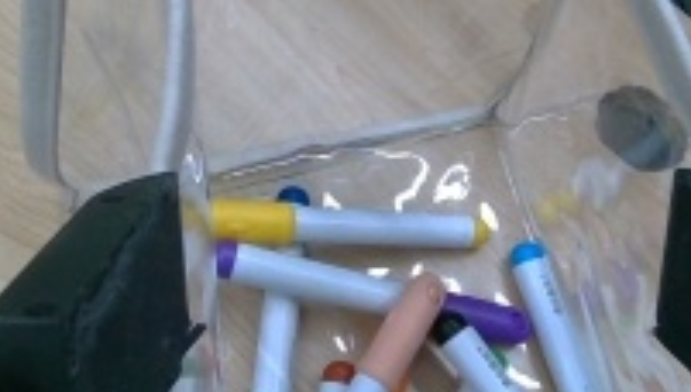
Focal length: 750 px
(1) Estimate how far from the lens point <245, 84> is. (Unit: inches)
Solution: 13.9
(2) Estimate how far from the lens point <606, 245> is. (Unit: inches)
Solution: 13.5
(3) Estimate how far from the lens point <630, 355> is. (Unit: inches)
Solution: 12.7
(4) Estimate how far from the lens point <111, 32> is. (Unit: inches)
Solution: 8.4
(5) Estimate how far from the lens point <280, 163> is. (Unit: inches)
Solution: 13.3
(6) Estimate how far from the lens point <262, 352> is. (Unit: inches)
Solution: 11.4
